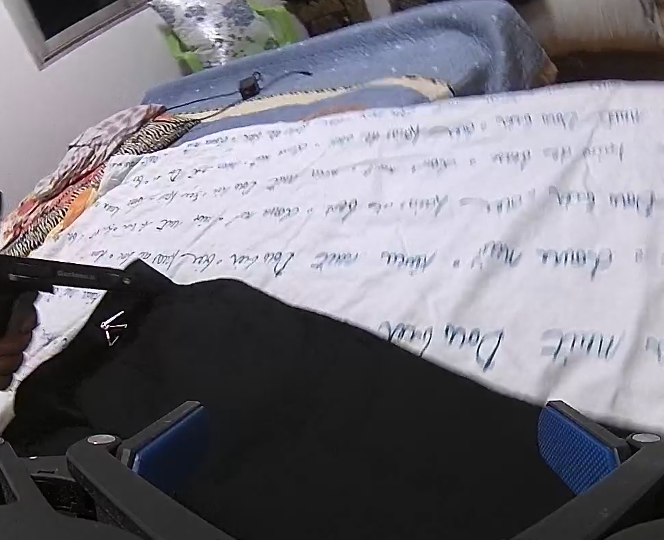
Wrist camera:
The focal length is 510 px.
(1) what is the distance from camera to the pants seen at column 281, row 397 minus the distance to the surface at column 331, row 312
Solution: -2.6 inches
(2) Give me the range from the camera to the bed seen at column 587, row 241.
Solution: 11.6 inches
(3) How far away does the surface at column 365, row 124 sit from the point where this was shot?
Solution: 23.3 inches
